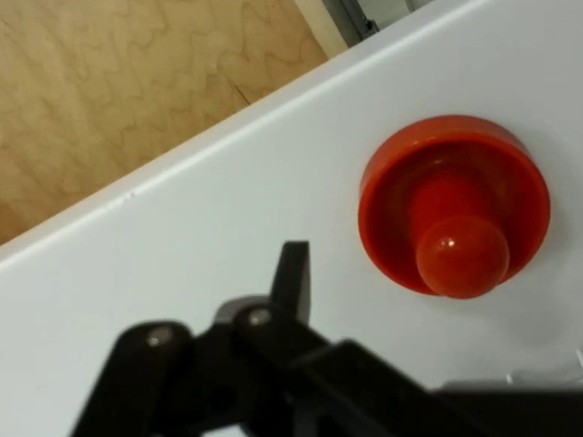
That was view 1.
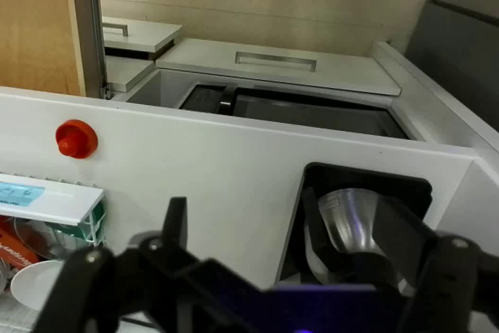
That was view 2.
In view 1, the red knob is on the right.
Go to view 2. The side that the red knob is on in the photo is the left.
